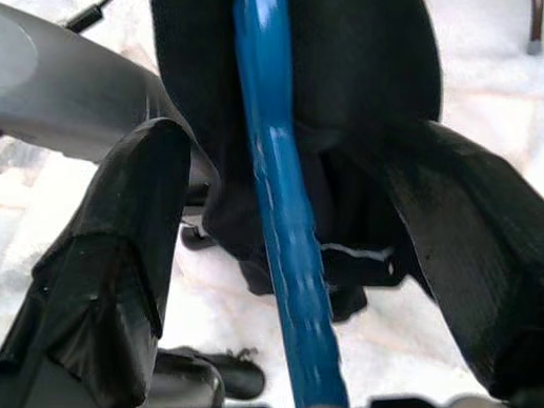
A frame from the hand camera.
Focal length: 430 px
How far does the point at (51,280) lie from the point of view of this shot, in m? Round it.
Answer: 0.06m.
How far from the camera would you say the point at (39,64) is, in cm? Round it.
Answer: 25cm.
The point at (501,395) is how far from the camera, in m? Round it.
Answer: 0.07m.
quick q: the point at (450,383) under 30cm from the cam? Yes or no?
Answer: No.
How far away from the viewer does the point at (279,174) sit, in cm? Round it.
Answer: 11cm.
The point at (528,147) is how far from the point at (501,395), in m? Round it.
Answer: 0.76m.
